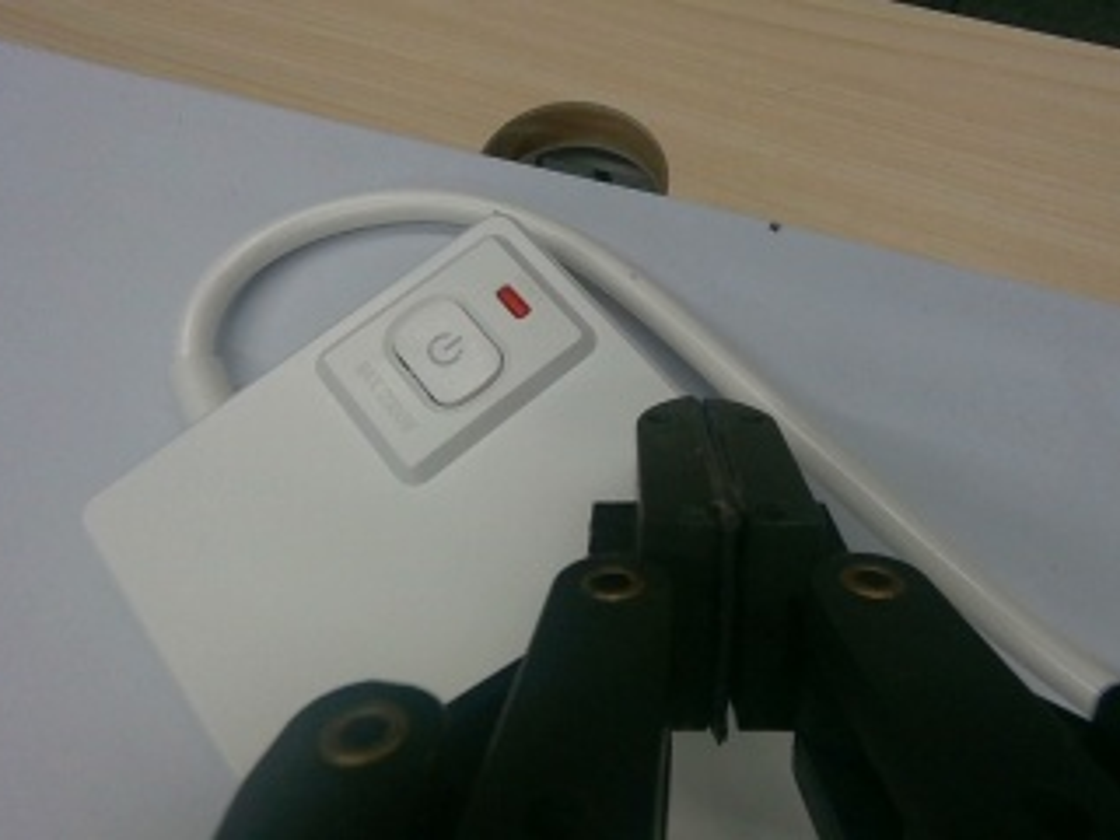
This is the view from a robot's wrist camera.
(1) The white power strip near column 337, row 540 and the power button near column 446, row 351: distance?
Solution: Going straight from the white power strip near column 337, row 540 to the power button near column 446, row 351 covers 0.034 m.
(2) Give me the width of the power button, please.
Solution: The true width of the power button is 0.012 m.
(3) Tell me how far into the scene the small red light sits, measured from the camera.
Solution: The small red light sits 0.127 m from the camera.
